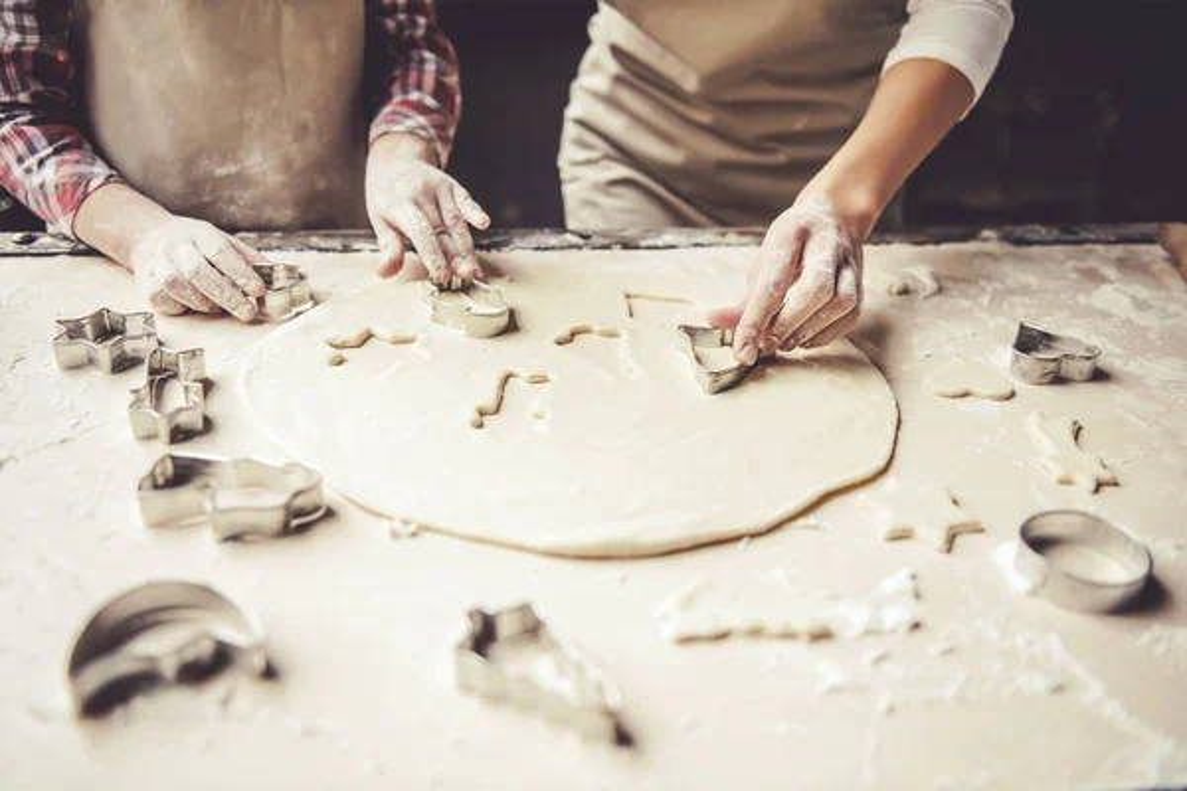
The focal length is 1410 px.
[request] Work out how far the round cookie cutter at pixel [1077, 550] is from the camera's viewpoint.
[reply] 70.6 cm
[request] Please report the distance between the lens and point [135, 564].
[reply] 66.4 cm
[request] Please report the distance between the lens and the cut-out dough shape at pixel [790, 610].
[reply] 65.5 cm
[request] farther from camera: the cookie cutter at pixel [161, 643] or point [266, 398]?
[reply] point [266, 398]
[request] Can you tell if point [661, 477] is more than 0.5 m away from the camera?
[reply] yes
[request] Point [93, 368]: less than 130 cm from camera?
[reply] yes
